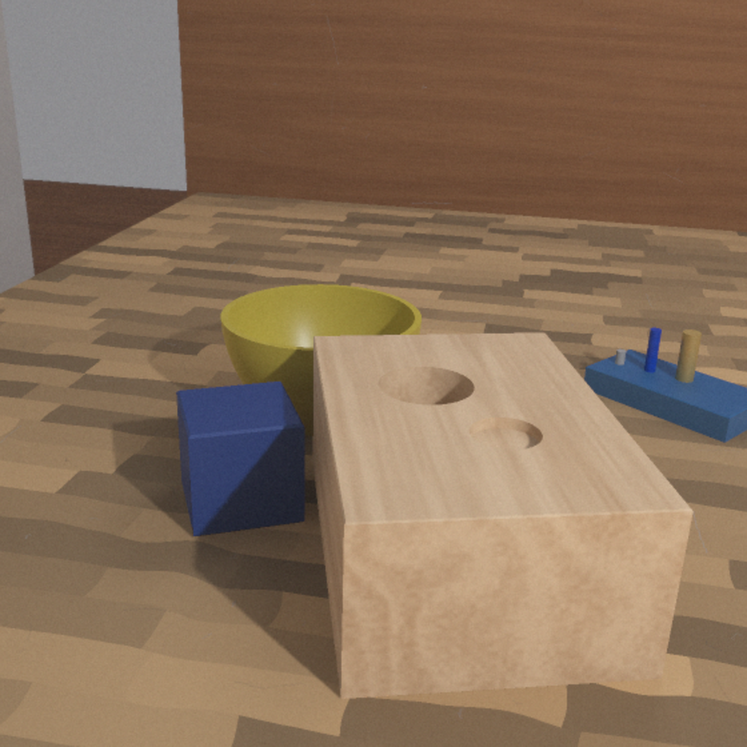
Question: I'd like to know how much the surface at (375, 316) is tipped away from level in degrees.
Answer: Roughly 78°

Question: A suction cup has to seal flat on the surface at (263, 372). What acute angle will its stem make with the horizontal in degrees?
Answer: Roughly 15°

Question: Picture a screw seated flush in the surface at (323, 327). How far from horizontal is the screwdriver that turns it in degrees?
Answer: Roughly 20°

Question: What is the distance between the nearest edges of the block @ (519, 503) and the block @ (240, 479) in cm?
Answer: Roughly 0.6 cm

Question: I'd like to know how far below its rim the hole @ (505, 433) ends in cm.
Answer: Roughly 0.4 cm

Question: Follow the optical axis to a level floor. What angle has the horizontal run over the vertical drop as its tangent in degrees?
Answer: Roughly 67°

